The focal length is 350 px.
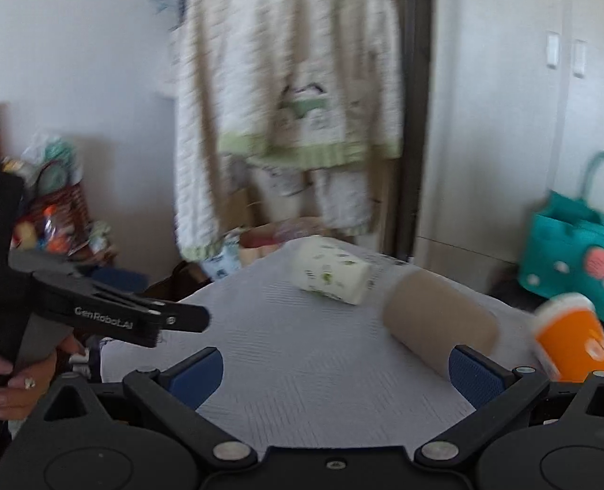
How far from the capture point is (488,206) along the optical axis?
2.724ft

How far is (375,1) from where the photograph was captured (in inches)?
28.19

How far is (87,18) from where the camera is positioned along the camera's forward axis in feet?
2.872

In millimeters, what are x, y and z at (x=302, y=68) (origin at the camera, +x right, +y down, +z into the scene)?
(-5, -366, 666)

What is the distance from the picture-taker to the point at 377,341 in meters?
0.345

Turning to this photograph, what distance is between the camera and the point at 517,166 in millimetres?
746

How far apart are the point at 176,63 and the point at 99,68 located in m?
0.307

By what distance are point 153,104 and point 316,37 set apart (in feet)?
2.830

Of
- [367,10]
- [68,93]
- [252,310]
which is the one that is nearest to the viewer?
[252,310]

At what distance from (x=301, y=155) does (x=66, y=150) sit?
84.3 centimetres

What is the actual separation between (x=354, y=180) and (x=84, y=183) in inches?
38.22

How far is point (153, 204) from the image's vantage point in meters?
1.393

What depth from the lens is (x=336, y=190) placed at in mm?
1069

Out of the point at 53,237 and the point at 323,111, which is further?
the point at 53,237

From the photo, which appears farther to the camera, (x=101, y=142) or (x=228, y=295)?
(x=101, y=142)

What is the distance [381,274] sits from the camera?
46.2 centimetres

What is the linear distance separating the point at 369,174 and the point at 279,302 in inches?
29.60

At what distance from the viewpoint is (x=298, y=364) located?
319 mm

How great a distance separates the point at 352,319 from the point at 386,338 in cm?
4.6

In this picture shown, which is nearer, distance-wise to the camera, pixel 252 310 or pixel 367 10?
pixel 252 310

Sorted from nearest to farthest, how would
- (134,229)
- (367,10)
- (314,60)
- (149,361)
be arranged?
(149,361)
(314,60)
(367,10)
(134,229)

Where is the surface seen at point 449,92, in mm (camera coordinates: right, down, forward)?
(368, -400, 788)

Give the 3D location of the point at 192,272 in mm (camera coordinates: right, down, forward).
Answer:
(-468, 110, 1448)
